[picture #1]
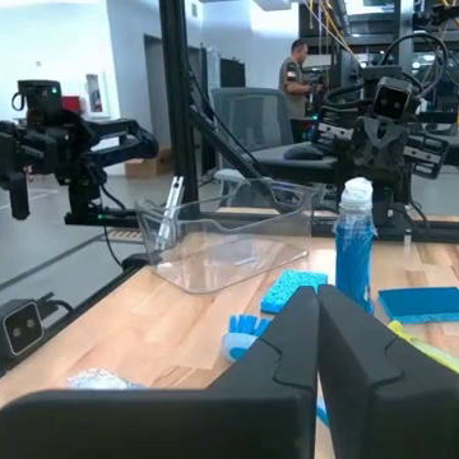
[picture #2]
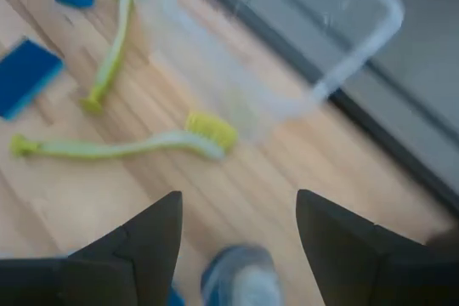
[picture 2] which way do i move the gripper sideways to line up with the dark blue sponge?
left
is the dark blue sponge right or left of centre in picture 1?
right
